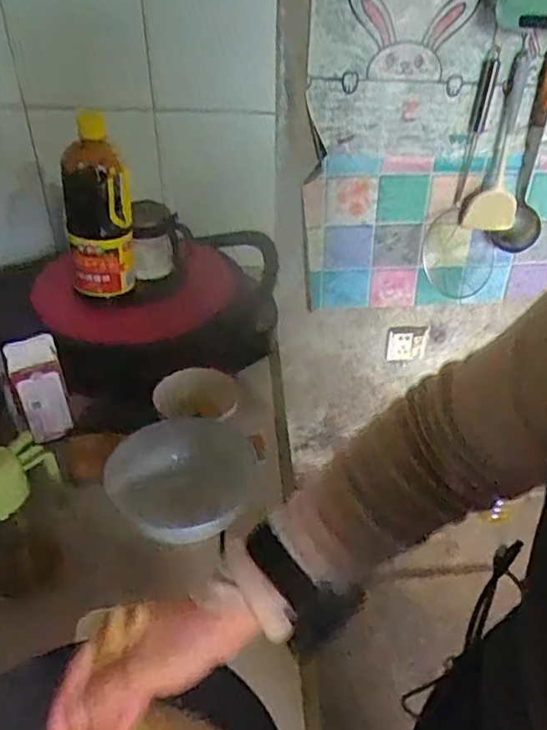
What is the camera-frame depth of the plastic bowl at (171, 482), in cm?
74.5
